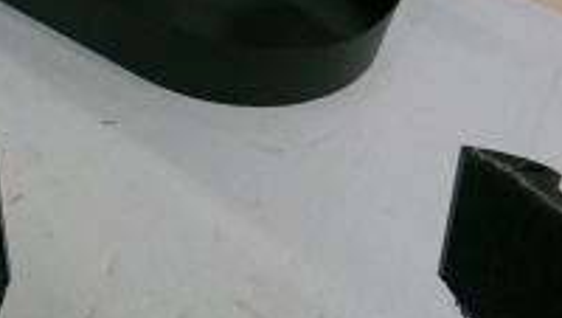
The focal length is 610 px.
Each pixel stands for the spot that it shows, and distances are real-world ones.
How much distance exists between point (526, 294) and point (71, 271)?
0.14m

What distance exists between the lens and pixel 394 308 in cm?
20.8

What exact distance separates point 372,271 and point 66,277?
104 mm

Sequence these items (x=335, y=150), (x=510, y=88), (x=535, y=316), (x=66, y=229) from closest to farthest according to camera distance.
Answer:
(x=535, y=316)
(x=66, y=229)
(x=335, y=150)
(x=510, y=88)

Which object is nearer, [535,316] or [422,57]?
[535,316]

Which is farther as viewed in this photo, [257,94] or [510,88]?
[510,88]

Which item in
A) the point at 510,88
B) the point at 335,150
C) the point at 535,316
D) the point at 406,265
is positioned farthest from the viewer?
the point at 510,88

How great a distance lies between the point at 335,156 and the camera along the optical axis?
251 millimetres

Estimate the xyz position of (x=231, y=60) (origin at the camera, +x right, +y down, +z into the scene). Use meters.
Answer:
(-0.020, -0.038, 0.242)

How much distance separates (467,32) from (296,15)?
0.09 meters

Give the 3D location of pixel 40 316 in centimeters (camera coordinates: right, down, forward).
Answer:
(-7.2, 4.7, 17.2)

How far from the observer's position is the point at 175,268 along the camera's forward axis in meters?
0.20

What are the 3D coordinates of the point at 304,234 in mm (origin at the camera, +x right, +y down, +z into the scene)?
(8, 27, 219)

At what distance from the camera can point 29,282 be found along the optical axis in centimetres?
17.9

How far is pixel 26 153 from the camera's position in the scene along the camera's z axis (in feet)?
0.70

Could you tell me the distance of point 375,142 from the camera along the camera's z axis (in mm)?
261

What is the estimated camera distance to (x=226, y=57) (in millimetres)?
240

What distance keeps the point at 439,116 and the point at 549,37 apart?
10.5 centimetres

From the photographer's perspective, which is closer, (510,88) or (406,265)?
(406,265)

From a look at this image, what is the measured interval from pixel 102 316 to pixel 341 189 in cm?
10.4

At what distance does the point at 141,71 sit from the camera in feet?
0.83

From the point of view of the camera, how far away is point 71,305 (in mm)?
177

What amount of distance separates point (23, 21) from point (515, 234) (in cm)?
23.3
